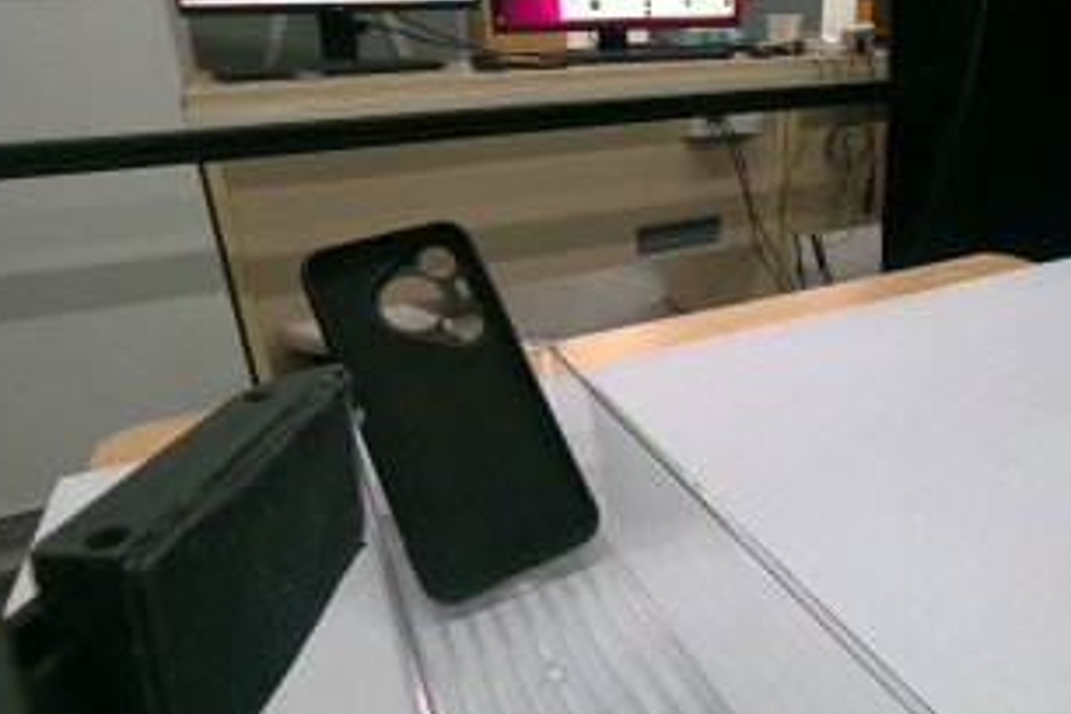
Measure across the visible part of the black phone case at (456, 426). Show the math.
Real span ~ 16.4 cm
Endpoints: (376, 238), (518, 570)
Span in pixels = sqrt((518 - 376)**2 + (570 - 238)**2) = 361 px
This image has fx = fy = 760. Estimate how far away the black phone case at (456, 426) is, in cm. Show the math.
Depth = focal length * real span / span in pixels = 760 * 16.4 / 361 = 34.5 cm
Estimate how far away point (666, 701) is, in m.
0.26
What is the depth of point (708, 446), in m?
0.41
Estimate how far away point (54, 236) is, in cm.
117.4
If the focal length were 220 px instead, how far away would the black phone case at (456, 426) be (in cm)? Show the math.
Depth = focal length * real span / span in pixels = 220 * 16.4 / 361 = 10.0 cm
